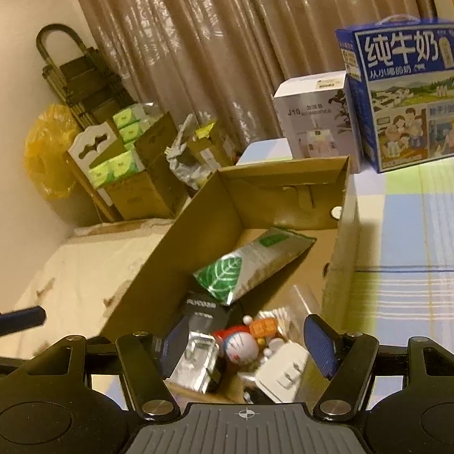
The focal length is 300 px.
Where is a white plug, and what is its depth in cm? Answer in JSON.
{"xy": [283, 373], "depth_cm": 28.3}
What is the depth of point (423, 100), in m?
0.431
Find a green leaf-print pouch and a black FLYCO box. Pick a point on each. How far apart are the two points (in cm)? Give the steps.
Green leaf-print pouch: pixel (247, 263), depth ≈ 39.7 cm
Black FLYCO box: pixel (202, 308), depth ≈ 37.6 cm
Gap across the image ≈ 7.9 cm
Depth gap = 39.7 - 37.6 = 2.1 cm
Straight-line distance = √(gap across the image² + depth gap²) = √(7.9² + 2.1²) = 8.2 cm
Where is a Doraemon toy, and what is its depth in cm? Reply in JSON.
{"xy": [241, 346], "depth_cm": 31.1}
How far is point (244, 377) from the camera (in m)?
0.309
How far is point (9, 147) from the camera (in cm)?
113.8
